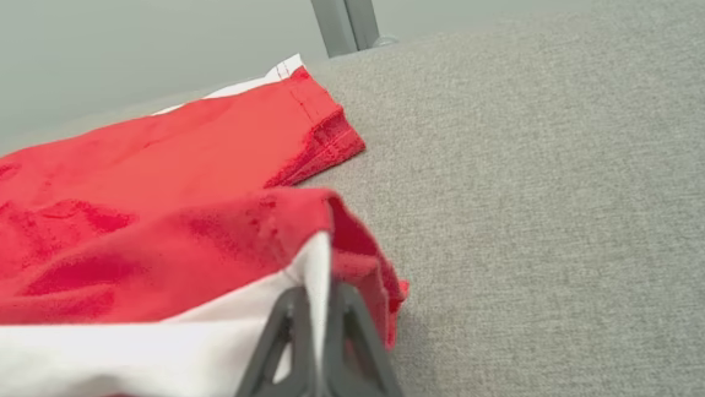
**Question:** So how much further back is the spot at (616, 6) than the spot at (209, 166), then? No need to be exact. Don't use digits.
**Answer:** Seven centimetres

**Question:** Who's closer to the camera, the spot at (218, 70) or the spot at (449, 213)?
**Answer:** The spot at (449, 213)

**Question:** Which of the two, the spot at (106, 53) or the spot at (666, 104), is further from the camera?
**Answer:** The spot at (106, 53)

